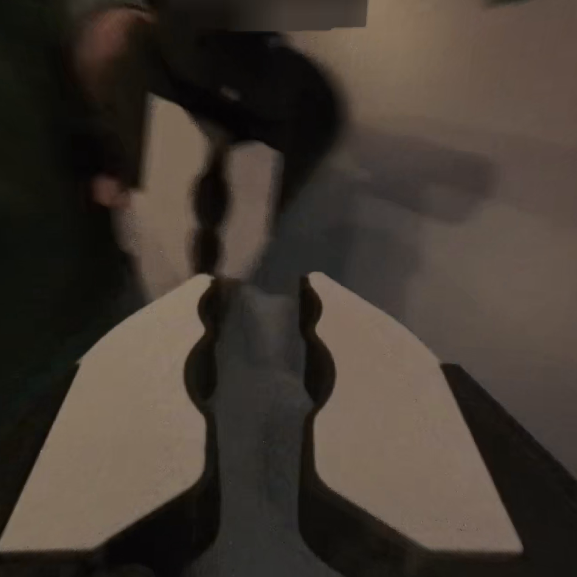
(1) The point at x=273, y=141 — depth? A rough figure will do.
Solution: ~9 inches
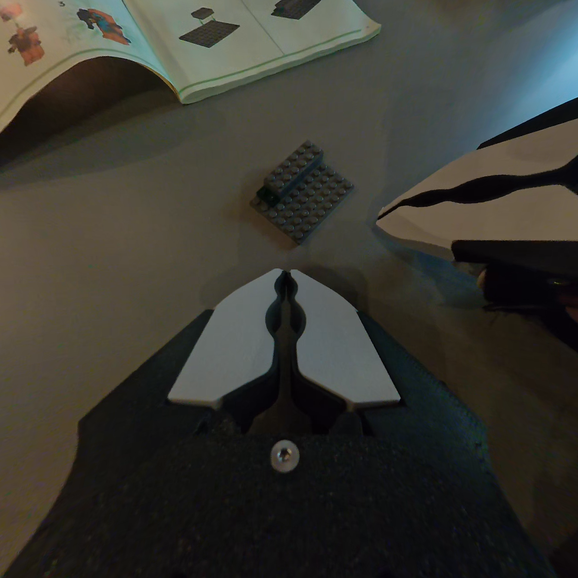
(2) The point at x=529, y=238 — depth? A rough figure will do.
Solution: ~4 inches
